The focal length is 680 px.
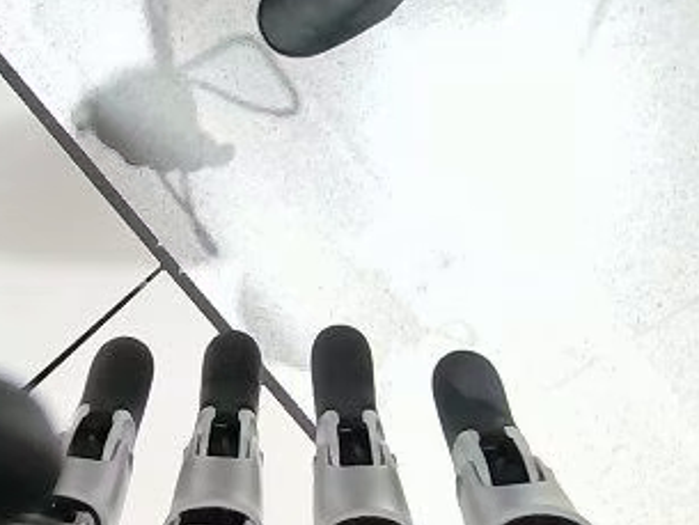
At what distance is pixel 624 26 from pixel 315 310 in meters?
0.285

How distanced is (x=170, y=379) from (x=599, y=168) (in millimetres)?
351

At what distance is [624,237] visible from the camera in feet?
1.822

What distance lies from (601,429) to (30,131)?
1.575ft

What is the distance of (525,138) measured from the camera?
1.781 ft

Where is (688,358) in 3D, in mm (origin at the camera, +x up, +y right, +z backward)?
(-77, 254, -569)

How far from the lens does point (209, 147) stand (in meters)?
0.531

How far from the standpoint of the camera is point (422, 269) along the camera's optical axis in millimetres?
552

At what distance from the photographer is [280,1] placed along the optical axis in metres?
0.496

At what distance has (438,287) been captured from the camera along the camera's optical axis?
55.4cm

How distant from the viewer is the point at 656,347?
567mm

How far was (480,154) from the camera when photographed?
0.543 metres

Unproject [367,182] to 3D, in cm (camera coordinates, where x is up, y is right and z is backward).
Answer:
(5.9, 1.2, -54.1)

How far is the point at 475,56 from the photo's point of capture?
533 mm

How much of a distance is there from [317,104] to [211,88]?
0.080 m

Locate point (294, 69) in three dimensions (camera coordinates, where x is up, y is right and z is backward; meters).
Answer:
(0.140, -0.043, -0.528)

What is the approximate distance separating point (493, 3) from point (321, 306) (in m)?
0.241

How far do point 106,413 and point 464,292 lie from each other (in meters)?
0.461
